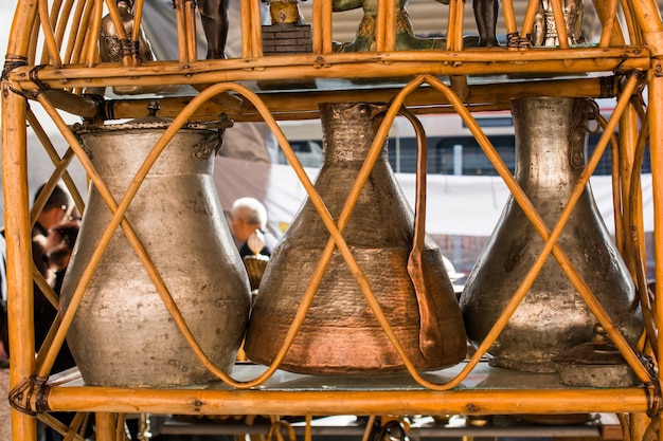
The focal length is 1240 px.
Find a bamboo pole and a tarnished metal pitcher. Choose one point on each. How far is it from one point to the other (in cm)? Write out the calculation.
Bamboo pole: pixel (345, 62), depth ≈ 146.4 cm
Tarnished metal pitcher: pixel (177, 253), depth ≈ 155.2 cm
Gap in the image plane ≈ 31.0 cm
Depth gap = 155.2 − 146.4 = 8.8 cm
Distance = √(gap in the image plane² + depth gap²) = √(31.0² + 8.8²) = 32.2 cm
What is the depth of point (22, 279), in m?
1.52
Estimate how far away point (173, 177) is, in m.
1.58
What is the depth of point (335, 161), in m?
1.64
